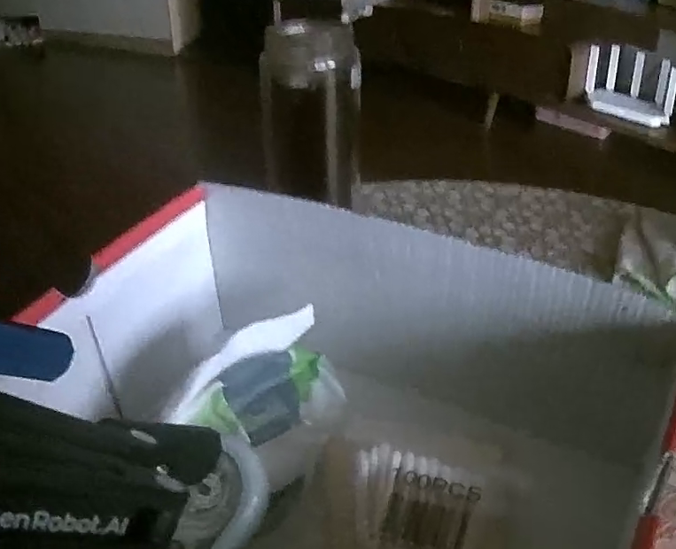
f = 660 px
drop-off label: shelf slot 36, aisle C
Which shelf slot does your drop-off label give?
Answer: The label gives shelf slot 36.
Which is closer to where the photo was taken from, point (38, 92) or the spot at pixel (229, 511)?
Answer: the spot at pixel (229, 511)
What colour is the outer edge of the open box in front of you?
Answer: The outer edge of the box is red.
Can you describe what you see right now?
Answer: I see an open cardboard box holding a pack of cotton swabs and a white, green and dark-coloured packet, with a clear bottle standing behind the box and part of a black robot gripper at the lower left.
